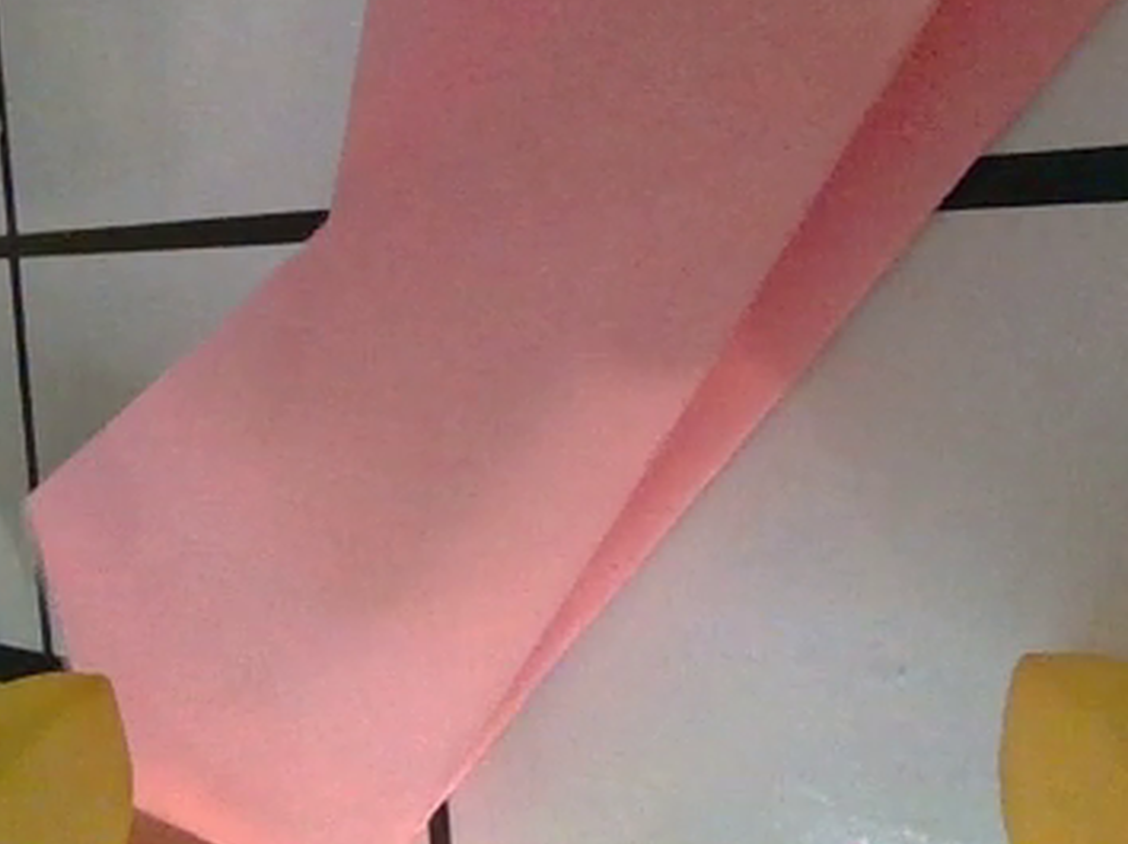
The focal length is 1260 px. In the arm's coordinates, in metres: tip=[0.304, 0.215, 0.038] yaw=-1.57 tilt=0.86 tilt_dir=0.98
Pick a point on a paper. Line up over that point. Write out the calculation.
Paper: at (702, 23)
Spot straight below the gripper: (766, 643)
Error right in the picture ~ -0.004 m
Error up in the picture ~ 0.055 m
Picture right, in the arm's axes = (cos(yaw), sin(yaw)) = (cos(-1.57), sin(-1.57)) = (0.001, -1.000)
Picture up, in the arm's axes = (-sin(yaw), cos(yaw)) = (1.000, 0.001)
Move = error right * picture right + error up * picture up = -0.004 * (0.001, -1.000) + 0.055 * (1.000, 0.001) = (0.055, 0.004) m
Goal = tip + move = (0.304, 0.215) + (0.055, 0.004) = (0.359, 0.219) m
Length of the move = sqrt(0.055**2 + 0.004**2) = 0.055 m
Lined up before the move (within 0.02 m)? 0.055 >= 0.02, so no
